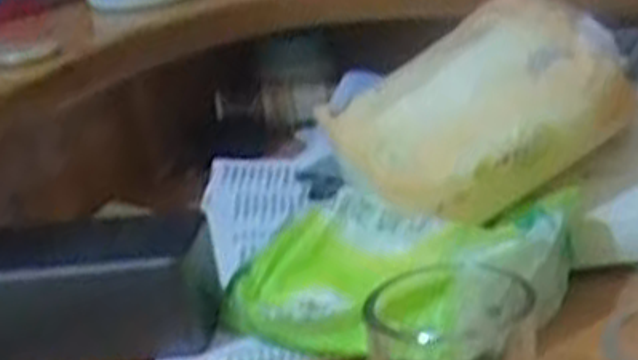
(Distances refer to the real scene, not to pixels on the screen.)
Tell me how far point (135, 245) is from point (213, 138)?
238mm

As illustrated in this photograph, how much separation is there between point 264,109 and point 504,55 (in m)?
0.265

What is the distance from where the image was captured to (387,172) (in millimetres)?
513

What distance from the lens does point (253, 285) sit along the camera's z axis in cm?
49.9

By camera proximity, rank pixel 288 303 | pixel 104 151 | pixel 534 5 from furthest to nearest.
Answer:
pixel 104 151
pixel 534 5
pixel 288 303

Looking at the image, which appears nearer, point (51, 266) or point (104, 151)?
point (51, 266)

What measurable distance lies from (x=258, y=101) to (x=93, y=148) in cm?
11.8

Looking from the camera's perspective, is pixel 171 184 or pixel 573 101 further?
pixel 171 184

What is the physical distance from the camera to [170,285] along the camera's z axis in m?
0.490

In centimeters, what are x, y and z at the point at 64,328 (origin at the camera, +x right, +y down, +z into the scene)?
(-10.6, 6.3, 50.5)

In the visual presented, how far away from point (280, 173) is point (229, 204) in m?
0.043

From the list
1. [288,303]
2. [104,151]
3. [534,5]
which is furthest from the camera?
[104,151]

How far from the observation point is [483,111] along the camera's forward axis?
50.5 centimetres

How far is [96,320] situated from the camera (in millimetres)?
501

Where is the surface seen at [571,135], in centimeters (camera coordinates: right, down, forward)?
(11.1, -2.0, 49.8)

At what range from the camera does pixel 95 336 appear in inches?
19.96

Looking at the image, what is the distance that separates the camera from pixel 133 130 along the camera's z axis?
702 millimetres

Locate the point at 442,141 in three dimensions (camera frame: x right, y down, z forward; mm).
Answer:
(55, -17, 509)

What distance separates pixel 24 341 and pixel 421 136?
19.1 centimetres

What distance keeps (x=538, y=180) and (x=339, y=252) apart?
0.095 m

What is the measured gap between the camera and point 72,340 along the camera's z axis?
1.671 feet

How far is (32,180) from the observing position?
62.6 centimetres

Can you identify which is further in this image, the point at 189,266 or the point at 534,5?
the point at 534,5
